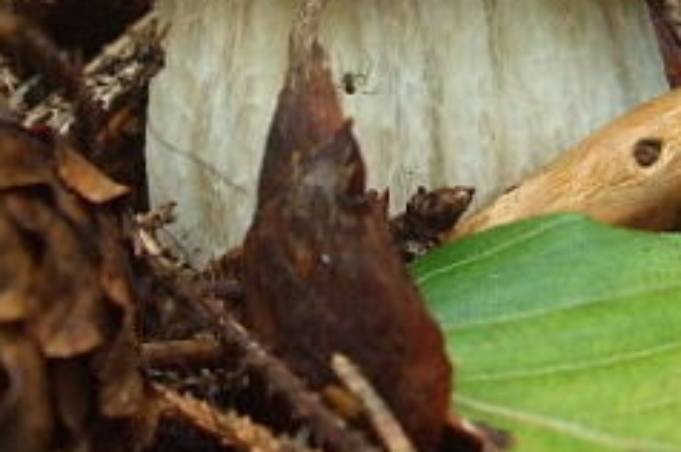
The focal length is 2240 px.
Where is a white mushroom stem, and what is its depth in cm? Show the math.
Pixel: (399, 32)
Opposite edges: (170, 50), (645, 10)
Size in pixels = sqrt((645 - 170)^2 + (50 - 10)^2) = 477 px
Physical size: about 5.6 cm
Depth = focal length * physical size / size in pixels = 2240 * 5.6 / 477 = 26.3 cm
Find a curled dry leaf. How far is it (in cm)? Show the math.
Pixel: (339, 258)
Opposite edges: (304, 12), (419, 441)
Size in pixels = sqrt((419 - 304)^2 + (441 - 12)^2) = 444 px
Physical size: about 4.2 cm
Depth = focal length * physical size / size in pixels = 2240 * 4.2 / 444 = 21.2 cm
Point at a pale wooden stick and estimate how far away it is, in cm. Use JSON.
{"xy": [648, 161], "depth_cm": 24.4}
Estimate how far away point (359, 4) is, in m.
0.262
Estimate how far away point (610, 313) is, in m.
0.216
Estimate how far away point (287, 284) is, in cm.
21.2
